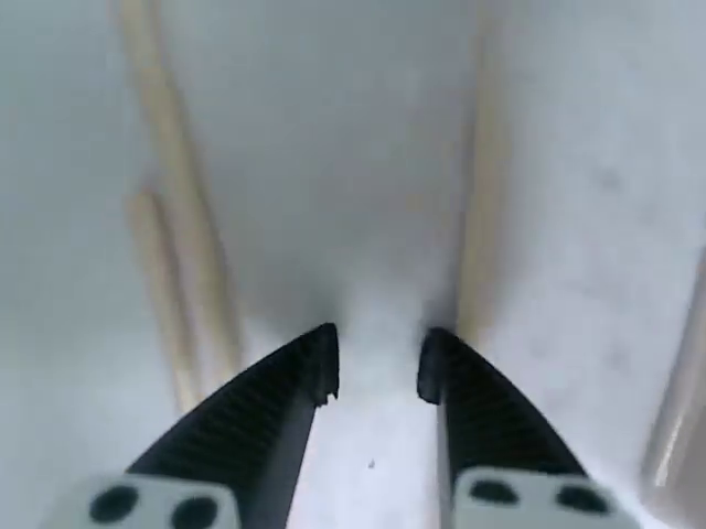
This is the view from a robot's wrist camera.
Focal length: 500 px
Prompt: Checking: how far is the spot at pixel (33, 159) from the spot at pixel (591, 380) in inches? No need to be exact. Return JSON.
Response: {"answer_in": 7}

Prompt: Estimate depth: the spot at pixel (669, 184). Give it in inches. No need to be exact. Return JSON.
Response: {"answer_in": 6}

Prompt: How far away does the spot at pixel (317, 125) sit from the point where this was shot in inches? No need to be exact. Return JSON.
Response: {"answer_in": 5}

Prompt: how about the spot at pixel (42, 117), is it farther than 9 in from the camera
Return JSON.
Response: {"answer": false}

Prompt: Determine whether the spot at pixel (591, 380) is positioned at a distance of less than 15 in from the camera. Return JSON.
Response: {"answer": true}

